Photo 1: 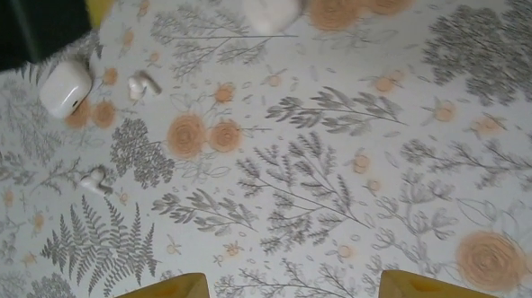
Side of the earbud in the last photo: left.
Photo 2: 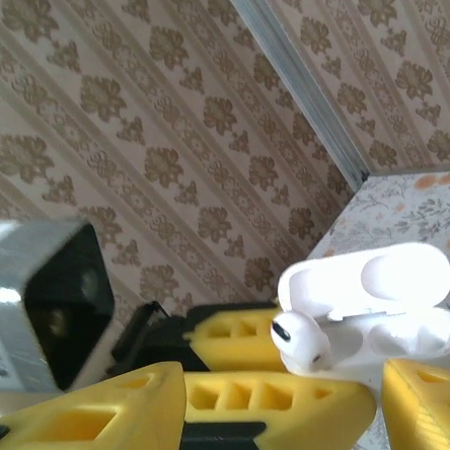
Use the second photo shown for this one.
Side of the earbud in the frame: right.
